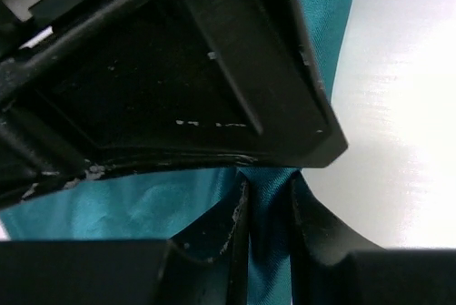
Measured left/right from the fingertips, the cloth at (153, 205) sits 2.3 inches to the left.
